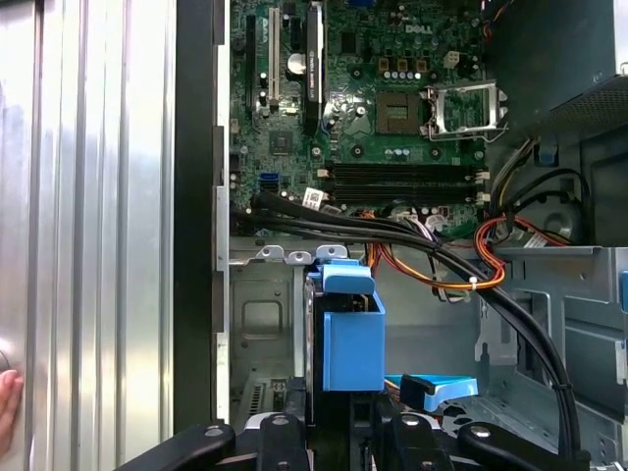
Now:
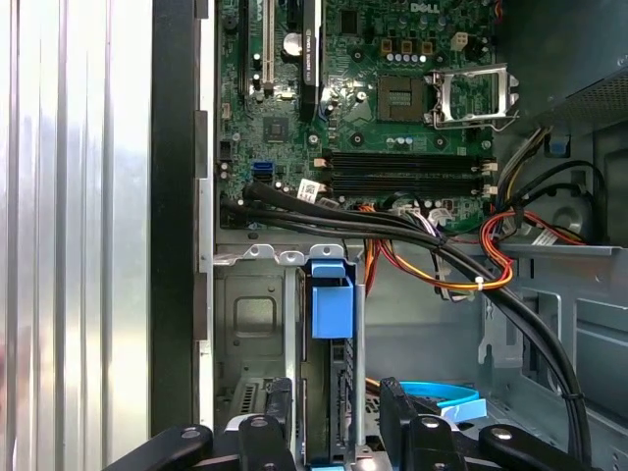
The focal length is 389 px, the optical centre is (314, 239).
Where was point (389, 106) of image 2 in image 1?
[386, 120]
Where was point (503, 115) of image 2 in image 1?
[494, 127]
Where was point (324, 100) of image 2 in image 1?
[326, 115]
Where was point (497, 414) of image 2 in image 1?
[495, 410]
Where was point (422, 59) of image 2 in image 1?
[417, 76]
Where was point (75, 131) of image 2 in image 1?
[92, 146]
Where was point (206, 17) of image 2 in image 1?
[222, 43]
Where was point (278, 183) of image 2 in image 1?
[283, 193]
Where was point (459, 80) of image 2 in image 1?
[452, 95]
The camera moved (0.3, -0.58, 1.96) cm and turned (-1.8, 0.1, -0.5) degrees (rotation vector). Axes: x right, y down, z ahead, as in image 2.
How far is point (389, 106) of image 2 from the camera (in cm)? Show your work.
In image 1: (386, 120)
Lens distortion: small
Without the rotation = (386, 120) rotated by (1.8, -0.1, 0.5) degrees = (387, 107)
Disparity in x = 387 - 389 = -2 px, too small to triangulate
Depth ~ 34.2 cm
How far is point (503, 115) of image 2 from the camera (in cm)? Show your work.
In image 1: (494, 127)
Lens distortion: small
Without the rotation = (494, 127) rotated by (1.8, -0.1, 0.5) degrees = (496, 115)
Disparity in x = 496 - 503 = -7 px, too small to triangulate
Depth ~ 32.3 cm
